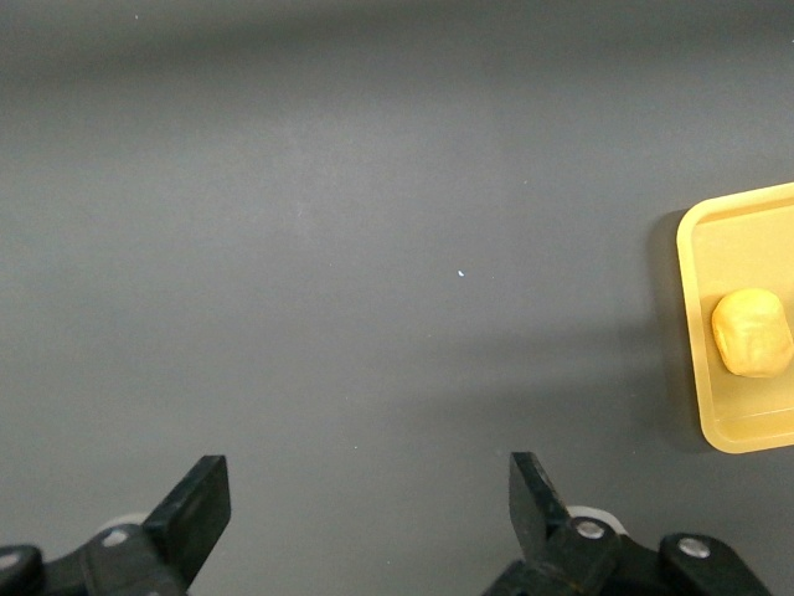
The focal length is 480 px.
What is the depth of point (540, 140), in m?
0.49
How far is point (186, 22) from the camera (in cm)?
48.6
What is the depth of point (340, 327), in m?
0.52
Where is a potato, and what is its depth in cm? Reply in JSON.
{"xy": [752, 332], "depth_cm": 45.4}
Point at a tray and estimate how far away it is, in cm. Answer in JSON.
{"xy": [744, 224], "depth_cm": 48.4}
